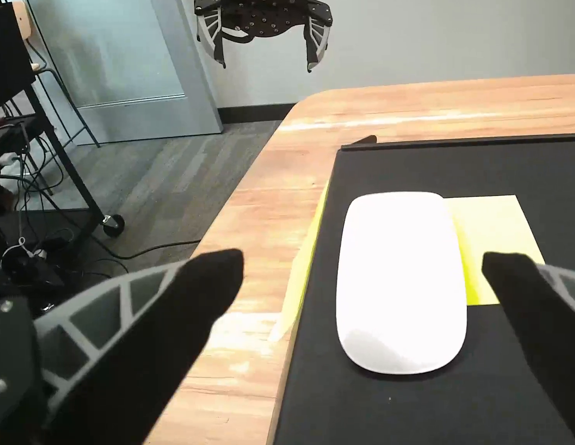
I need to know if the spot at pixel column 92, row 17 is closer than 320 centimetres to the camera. Yes
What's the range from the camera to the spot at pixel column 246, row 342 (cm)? 36.5 centimetres
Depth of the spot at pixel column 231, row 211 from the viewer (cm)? 51.0 centimetres
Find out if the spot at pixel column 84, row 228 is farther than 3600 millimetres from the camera No
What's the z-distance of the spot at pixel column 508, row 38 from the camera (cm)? 157.3 centimetres
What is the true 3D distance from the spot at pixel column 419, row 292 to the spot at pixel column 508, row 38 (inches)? 77.9 inches
